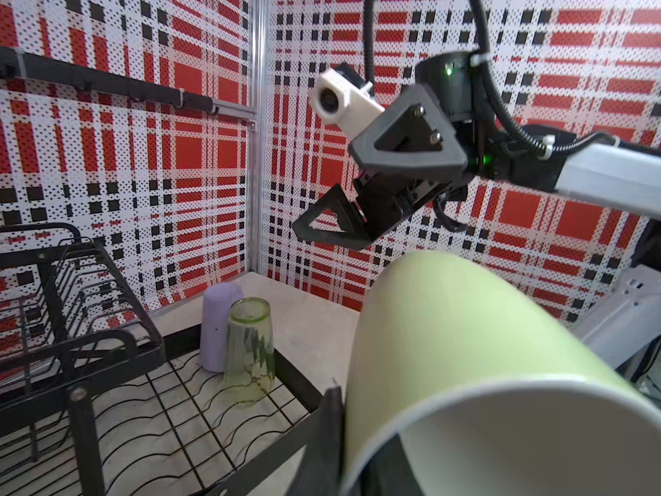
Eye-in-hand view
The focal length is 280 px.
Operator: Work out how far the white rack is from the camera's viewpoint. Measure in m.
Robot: not in the image
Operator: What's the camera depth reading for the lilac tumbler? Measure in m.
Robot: about 0.494 m
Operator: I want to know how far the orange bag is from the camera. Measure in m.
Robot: not in this picture
